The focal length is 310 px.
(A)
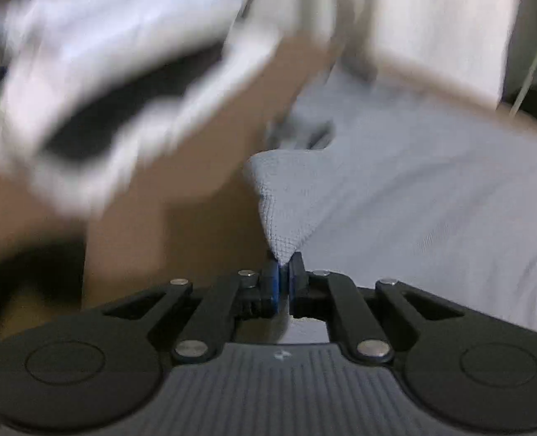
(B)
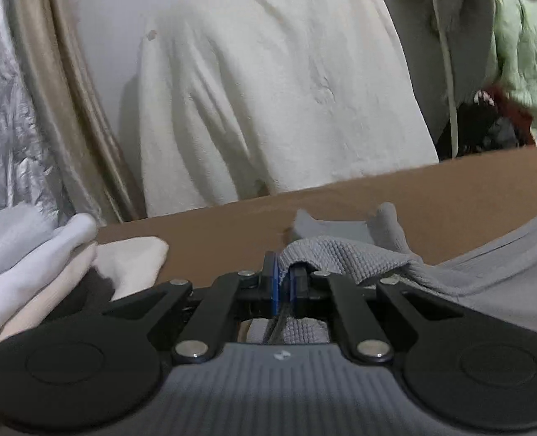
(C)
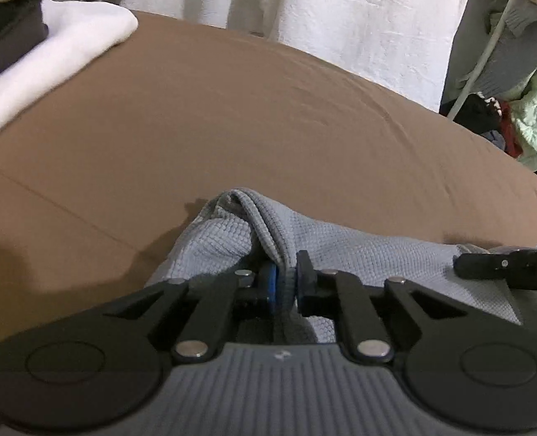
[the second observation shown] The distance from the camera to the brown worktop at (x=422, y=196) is 48 cm.
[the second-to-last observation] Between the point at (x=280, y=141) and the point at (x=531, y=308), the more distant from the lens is the point at (x=280, y=141).
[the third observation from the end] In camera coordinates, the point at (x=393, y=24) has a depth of 66 cm.
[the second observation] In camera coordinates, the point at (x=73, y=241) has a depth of 33 cm.
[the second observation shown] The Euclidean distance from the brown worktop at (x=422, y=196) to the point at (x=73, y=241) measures 53 cm.
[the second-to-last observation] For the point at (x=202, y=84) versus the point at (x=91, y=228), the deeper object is the point at (x=202, y=84).
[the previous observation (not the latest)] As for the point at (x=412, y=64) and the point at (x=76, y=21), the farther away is the point at (x=76, y=21).
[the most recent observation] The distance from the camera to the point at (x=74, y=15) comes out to 24 cm.
